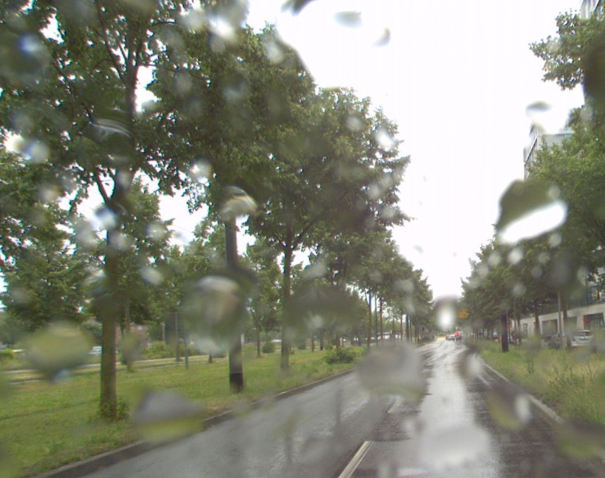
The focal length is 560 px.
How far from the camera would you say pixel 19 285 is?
44100 millimetres

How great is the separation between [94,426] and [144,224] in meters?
23.6

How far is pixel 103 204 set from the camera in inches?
429

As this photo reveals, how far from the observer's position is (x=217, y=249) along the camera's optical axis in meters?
41.4

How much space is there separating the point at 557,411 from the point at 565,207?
9.51m

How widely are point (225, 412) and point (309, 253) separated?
19.4 m

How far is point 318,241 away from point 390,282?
1217 cm

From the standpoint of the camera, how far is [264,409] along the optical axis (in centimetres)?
1182

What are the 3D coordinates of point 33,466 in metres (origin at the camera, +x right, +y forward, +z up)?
(-2.82, 6.63, -2.47)

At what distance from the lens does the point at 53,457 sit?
7209 mm

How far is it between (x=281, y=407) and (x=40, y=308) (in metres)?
36.5

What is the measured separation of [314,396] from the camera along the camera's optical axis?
45.8ft

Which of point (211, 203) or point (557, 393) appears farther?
point (211, 203)

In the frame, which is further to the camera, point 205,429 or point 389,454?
point 205,429

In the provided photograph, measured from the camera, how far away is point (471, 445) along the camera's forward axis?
682 cm

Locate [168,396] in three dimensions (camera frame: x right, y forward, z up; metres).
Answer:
(-3.25, 14.94, -3.99)

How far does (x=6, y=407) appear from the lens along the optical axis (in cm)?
1501

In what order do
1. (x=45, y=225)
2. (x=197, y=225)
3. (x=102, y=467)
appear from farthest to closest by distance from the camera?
(x=197, y=225), (x=45, y=225), (x=102, y=467)

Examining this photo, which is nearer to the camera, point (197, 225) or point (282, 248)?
point (282, 248)

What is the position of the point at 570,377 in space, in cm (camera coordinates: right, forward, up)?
(536, 1016, -268)

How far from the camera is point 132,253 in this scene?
112 feet

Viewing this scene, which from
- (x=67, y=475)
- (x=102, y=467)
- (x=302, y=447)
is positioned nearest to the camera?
(x=67, y=475)

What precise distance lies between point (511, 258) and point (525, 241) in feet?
3.85
